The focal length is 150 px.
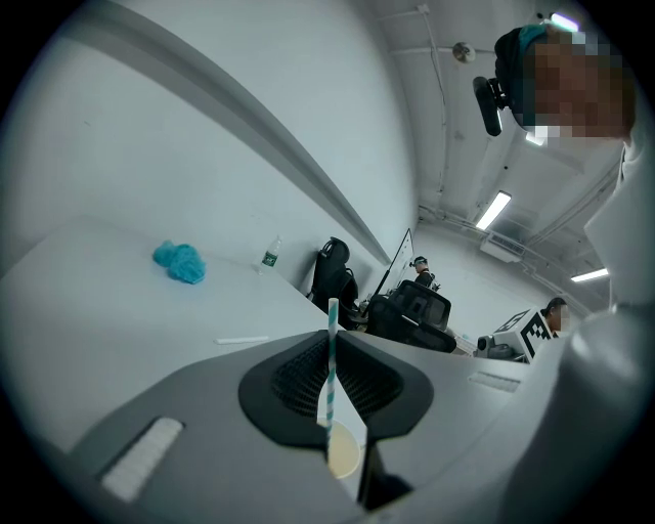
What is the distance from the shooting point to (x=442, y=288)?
11.469 feet

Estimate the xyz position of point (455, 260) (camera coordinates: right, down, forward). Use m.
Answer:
(3.389, 0.033, 3.464)

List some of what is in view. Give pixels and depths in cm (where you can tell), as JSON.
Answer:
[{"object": "cup", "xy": [343, 453]}, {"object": "teal-and-white striped straw", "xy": [333, 334], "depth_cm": 10.2}]

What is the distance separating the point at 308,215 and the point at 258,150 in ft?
2.004

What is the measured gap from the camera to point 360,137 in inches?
42.55

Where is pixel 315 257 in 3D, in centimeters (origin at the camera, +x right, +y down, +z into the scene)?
(-13.6, -1.9, 151.2)

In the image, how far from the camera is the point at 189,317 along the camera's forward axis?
26.3cm

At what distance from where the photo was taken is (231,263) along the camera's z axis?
69.3 cm

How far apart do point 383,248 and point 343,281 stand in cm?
154.7

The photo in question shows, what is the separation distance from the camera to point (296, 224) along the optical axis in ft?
3.816

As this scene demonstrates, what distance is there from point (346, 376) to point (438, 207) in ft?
13.566

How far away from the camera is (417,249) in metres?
4.009

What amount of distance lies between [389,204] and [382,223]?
29.5 centimetres

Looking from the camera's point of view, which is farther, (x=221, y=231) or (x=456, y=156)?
(x=456, y=156)

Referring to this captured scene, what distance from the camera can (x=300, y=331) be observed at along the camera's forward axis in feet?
1.534

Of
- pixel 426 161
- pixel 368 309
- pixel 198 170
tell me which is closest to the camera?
pixel 198 170

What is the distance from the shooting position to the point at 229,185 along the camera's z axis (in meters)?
0.692

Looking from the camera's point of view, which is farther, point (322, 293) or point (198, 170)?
point (322, 293)
